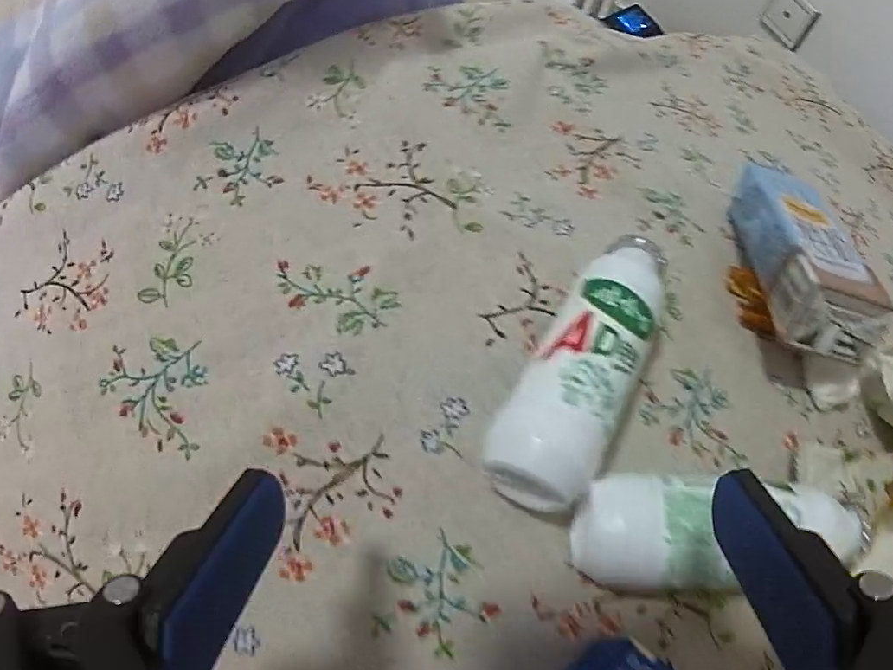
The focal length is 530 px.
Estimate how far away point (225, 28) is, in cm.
19.7
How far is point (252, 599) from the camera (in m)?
0.144
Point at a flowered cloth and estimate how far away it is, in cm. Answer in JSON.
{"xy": [309, 274], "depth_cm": 20.5}
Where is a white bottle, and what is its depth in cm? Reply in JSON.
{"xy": [549, 439], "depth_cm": 15.6}
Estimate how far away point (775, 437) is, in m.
0.212
